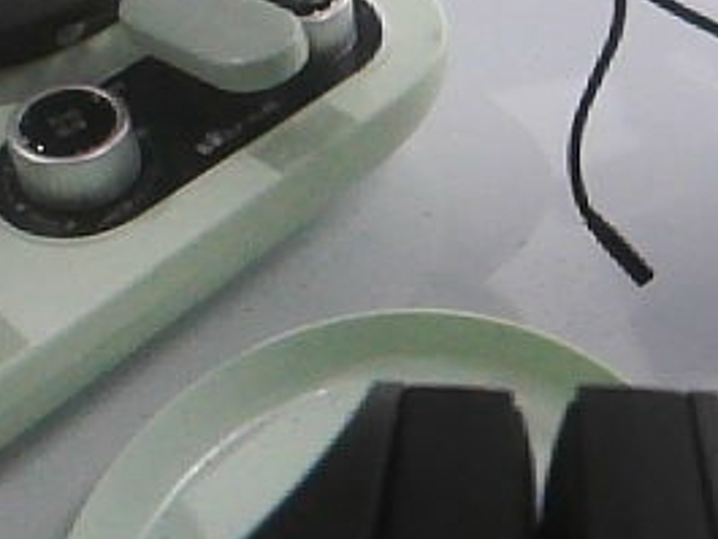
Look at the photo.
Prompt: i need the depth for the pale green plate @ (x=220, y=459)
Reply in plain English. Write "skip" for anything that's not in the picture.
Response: Relative to the camera, the pale green plate @ (x=220, y=459) sits at a depth of 407 mm.

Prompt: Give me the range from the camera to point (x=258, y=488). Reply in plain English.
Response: As far as I can tell, point (x=258, y=488) is 401 mm from the camera.

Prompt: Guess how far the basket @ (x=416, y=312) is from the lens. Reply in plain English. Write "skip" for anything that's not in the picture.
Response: skip

